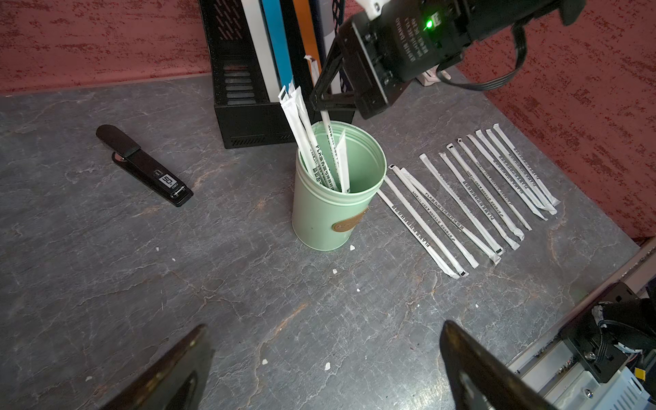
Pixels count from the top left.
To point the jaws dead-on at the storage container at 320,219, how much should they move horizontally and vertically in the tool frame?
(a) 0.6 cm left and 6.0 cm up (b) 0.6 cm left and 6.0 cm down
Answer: (b) 0.6 cm left and 6.0 cm down
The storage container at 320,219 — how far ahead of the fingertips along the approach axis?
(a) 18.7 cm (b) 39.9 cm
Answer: (a) 18.7 cm
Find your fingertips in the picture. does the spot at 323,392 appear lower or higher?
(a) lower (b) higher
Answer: (a) lower
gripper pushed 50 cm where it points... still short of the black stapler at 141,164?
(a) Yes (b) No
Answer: (b) No
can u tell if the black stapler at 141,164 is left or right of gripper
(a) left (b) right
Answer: (a) left
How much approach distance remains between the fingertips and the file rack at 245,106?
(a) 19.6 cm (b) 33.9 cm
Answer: (b) 33.9 cm
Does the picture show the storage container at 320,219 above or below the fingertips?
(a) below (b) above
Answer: (b) above
